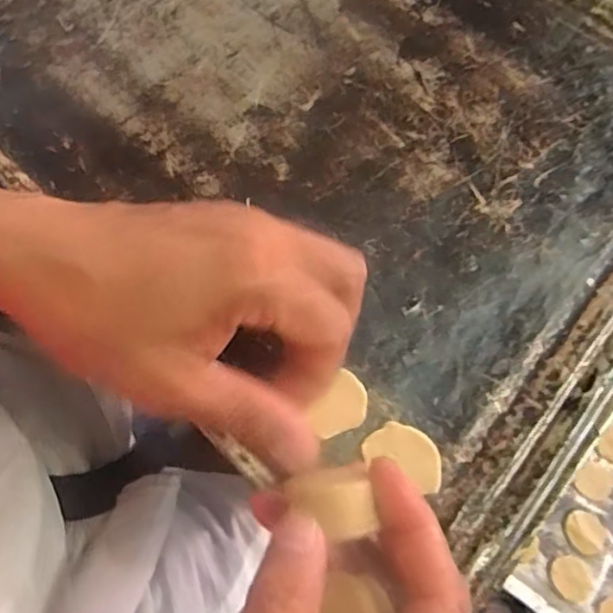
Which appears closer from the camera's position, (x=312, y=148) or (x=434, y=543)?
(x=434, y=543)

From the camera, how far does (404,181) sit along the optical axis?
13.24 inches

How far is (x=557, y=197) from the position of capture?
0.345m

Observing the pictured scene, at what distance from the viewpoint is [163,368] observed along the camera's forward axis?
21.6cm

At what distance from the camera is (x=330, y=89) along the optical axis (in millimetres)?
344

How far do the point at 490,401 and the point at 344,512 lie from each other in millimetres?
107

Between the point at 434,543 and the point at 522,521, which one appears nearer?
the point at 434,543

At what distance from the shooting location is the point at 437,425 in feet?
1.002

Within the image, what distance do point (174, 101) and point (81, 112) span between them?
0.055 metres

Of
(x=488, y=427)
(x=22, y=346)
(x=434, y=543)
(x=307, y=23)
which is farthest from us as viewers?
(x=22, y=346)

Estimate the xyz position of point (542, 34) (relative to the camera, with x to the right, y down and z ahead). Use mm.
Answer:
(142, -170, 371)

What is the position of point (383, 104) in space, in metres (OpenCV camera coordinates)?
(0.044, -0.120, 0.347)

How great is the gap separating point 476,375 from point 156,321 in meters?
0.170

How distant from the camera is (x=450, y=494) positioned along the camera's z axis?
0.978 ft

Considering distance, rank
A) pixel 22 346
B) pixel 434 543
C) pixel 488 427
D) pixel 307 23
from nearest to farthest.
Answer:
pixel 434 543 → pixel 488 427 → pixel 307 23 → pixel 22 346

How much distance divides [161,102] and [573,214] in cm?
23.4

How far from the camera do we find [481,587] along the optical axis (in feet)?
1.003

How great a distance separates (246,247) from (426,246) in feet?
0.468

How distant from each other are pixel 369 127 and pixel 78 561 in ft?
1.164

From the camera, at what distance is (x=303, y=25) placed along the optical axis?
13.93 inches

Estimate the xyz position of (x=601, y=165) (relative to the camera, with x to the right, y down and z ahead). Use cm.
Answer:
(15.9, -8.2, 35.4)

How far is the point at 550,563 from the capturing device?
568 mm

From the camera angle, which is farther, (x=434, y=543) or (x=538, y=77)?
(x=538, y=77)
